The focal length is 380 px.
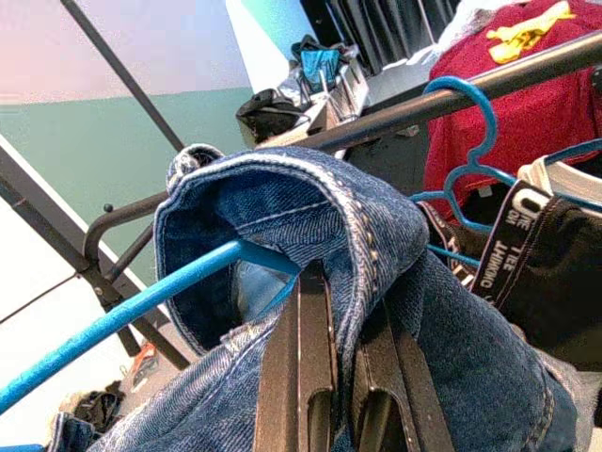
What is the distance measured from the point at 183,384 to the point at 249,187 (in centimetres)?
6.0

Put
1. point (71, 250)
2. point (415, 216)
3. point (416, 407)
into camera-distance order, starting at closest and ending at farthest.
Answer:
point (416, 407) < point (415, 216) < point (71, 250)

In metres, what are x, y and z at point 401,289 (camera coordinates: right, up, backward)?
(0.025, -0.017, -0.094)

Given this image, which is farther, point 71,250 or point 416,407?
point 71,250

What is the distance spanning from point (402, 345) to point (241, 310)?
9.1 centimetres

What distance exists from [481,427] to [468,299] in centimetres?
3.8

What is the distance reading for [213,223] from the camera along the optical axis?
133mm

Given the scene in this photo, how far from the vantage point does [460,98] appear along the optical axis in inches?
9.18

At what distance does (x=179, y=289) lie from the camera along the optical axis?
0.111 meters

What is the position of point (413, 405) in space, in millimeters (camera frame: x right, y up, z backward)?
(19, -31, -65)

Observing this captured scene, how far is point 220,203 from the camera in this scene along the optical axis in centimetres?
12.7

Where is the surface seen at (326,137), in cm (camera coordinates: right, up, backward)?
(1.8, 6.0, -27.0)

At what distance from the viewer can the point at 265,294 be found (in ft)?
0.484

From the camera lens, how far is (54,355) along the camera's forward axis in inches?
4.39

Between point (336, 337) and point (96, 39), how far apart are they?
2.638ft

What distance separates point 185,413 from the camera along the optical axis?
0.337 feet

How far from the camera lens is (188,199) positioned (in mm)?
119

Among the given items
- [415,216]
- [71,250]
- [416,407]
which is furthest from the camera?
[71,250]

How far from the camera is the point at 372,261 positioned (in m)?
0.075

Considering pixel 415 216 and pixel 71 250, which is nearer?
pixel 415 216

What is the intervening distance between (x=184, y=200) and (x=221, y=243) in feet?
0.087

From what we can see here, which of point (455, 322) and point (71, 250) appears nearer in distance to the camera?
point (455, 322)

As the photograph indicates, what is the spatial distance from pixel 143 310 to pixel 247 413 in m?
0.045
